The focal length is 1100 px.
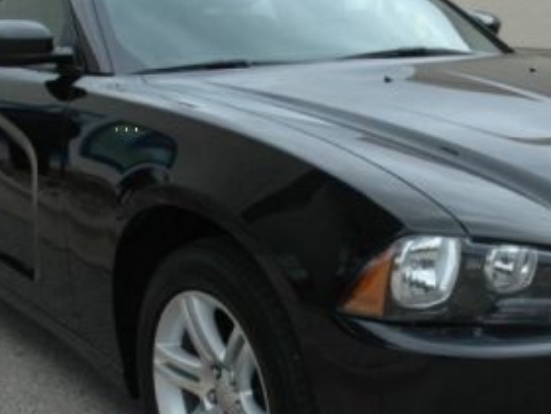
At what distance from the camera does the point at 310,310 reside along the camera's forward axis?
2.31 m

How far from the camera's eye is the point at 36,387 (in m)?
3.86

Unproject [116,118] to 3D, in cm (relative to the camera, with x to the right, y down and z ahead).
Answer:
(-43, -24, 306)

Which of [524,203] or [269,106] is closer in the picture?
[524,203]

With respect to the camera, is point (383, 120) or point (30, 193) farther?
point (30, 193)

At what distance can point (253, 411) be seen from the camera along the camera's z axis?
8.59 ft

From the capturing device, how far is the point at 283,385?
2.40 meters

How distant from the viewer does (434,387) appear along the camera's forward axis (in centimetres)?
216

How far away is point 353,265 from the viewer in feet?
7.38

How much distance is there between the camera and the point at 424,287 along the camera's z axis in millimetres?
2203

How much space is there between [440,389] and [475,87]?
1290 mm

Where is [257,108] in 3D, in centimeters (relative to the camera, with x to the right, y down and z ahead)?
(-4, -25, 282)

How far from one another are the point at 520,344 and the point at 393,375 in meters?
0.26

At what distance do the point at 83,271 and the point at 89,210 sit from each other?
20 centimetres

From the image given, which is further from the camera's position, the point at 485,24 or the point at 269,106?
the point at 485,24

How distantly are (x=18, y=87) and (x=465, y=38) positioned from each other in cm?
163

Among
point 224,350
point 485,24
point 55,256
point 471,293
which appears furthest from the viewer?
point 485,24

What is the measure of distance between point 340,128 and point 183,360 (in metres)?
0.72

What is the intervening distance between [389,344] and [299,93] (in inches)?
39.8

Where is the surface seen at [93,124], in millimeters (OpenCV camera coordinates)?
(-514, -233, 3160)

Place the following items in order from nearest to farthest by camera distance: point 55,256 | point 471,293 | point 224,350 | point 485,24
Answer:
point 471,293 → point 224,350 → point 55,256 → point 485,24

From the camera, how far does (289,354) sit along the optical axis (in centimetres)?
238

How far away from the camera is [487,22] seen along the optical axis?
4.66 metres
